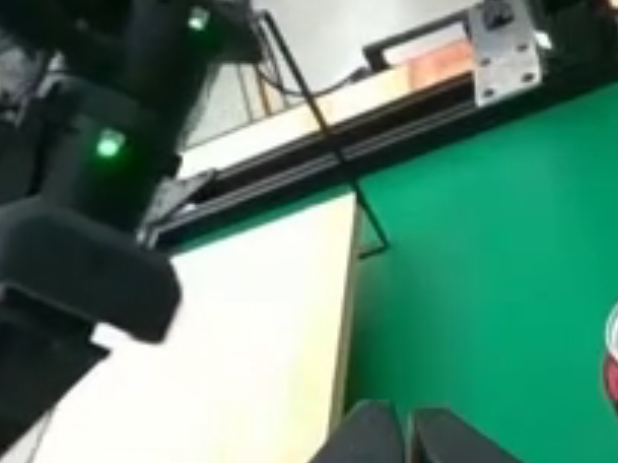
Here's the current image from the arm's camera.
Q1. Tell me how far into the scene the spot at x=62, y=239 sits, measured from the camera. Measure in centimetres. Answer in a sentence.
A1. The estimated depth of the spot at x=62, y=239 from the camera is 28.9 cm.

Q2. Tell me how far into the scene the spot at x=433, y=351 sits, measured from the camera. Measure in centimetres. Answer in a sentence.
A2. The estimated depth of the spot at x=433, y=351 from the camera is 56.2 cm.

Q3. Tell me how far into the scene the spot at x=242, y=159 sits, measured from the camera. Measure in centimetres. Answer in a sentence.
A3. The estimated depth of the spot at x=242, y=159 from the camera is 87.2 cm.

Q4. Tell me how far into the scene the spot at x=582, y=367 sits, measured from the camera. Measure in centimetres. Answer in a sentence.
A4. The estimated depth of the spot at x=582, y=367 from the camera is 49.5 cm.

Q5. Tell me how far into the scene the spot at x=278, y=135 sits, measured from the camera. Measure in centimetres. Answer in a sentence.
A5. The estimated depth of the spot at x=278, y=135 from the camera is 88.0 cm.

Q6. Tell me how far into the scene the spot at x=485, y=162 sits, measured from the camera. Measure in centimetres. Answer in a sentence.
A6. The estimated depth of the spot at x=485, y=162 from the camera is 70.1 cm.

